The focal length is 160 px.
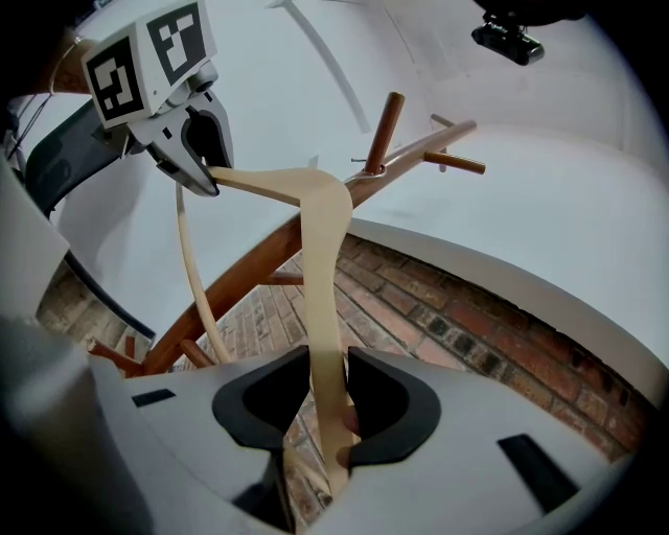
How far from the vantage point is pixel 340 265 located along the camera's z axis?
0.602 metres

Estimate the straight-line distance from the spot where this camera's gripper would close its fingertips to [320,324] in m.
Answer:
0.018

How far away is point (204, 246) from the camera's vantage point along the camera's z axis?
662 mm

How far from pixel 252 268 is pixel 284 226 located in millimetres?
50

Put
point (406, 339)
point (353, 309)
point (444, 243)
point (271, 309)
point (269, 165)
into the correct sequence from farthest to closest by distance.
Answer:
point (269, 165)
point (271, 309)
point (353, 309)
point (406, 339)
point (444, 243)

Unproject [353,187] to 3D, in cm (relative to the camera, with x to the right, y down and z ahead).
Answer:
(2.1, -8.6, 16.0)

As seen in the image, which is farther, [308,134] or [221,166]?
[308,134]

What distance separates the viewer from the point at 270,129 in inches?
25.68

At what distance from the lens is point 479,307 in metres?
0.269

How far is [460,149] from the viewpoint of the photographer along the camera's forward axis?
523 mm

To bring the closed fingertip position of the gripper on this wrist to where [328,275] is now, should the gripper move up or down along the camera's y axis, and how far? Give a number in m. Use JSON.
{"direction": "up", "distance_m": 0.047}

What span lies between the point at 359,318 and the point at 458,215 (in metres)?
0.346

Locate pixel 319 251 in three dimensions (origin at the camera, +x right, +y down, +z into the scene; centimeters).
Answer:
(-1.0, -1.1, 10.6)

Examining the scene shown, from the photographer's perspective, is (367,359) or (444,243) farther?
(444,243)

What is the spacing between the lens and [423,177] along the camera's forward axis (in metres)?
0.478

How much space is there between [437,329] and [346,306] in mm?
248

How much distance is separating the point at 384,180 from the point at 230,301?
0.698ft

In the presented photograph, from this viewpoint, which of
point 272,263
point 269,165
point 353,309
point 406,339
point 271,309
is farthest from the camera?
point 269,165

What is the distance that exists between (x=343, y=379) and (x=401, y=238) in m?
0.365

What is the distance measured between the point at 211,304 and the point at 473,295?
0.471 metres

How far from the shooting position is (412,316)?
343mm

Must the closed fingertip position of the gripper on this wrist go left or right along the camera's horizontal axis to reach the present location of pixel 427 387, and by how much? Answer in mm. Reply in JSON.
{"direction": "right", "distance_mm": 44}

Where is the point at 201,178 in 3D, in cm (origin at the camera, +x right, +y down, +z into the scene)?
(-14.2, -9.5, 12.5)

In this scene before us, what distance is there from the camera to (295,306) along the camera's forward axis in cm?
55.1

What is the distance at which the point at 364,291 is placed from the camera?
1.525ft

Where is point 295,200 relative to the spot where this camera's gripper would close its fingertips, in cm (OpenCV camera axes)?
(-2.4, -10.6, 1.2)

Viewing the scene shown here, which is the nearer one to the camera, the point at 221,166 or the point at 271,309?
the point at 221,166
